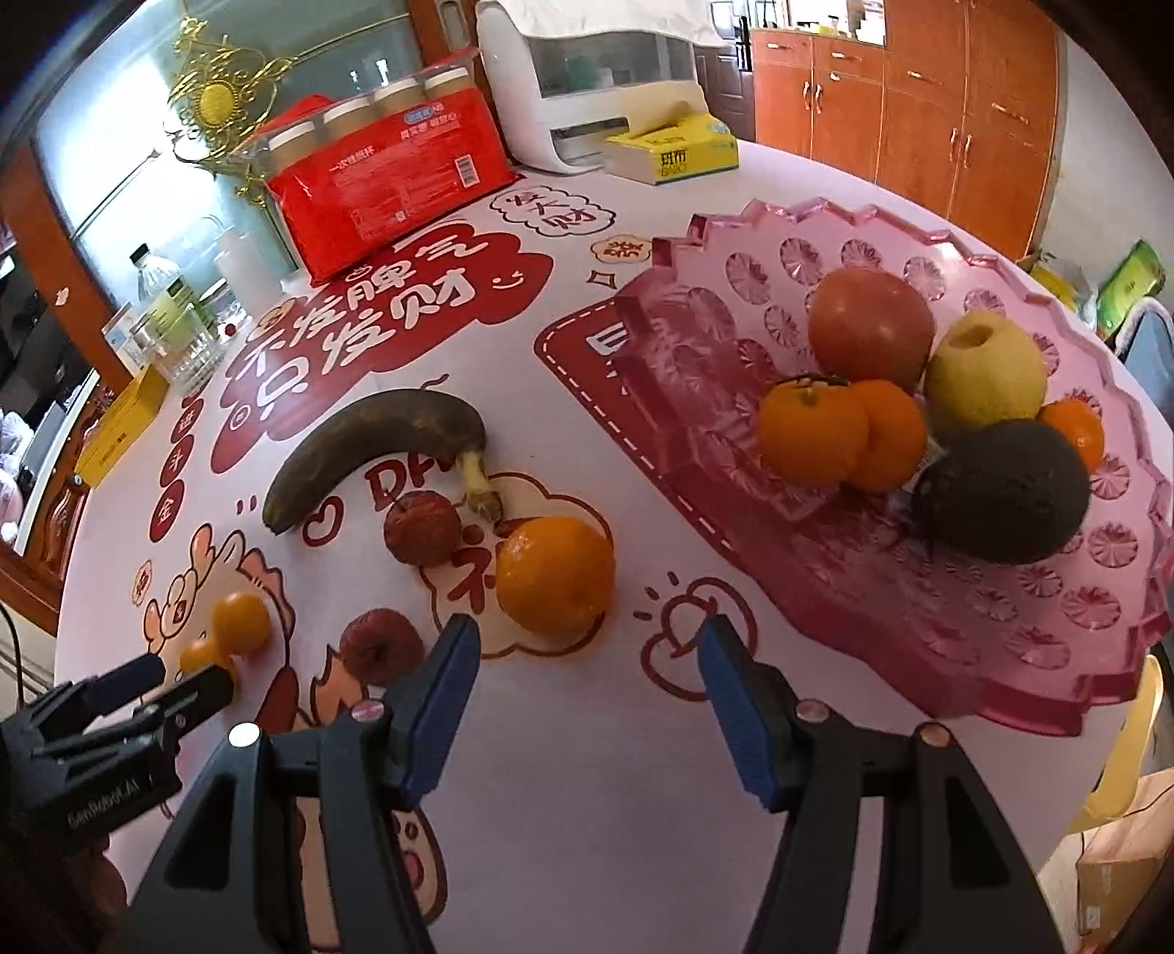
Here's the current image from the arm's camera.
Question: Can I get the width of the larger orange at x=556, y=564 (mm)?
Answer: roughly 38 mm

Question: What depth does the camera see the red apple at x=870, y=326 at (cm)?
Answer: roughly 14.8 cm

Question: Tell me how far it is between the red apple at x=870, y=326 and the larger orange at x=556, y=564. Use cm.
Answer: roughly 15.7 cm

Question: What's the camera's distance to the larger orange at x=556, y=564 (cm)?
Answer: roughly 13.8 cm

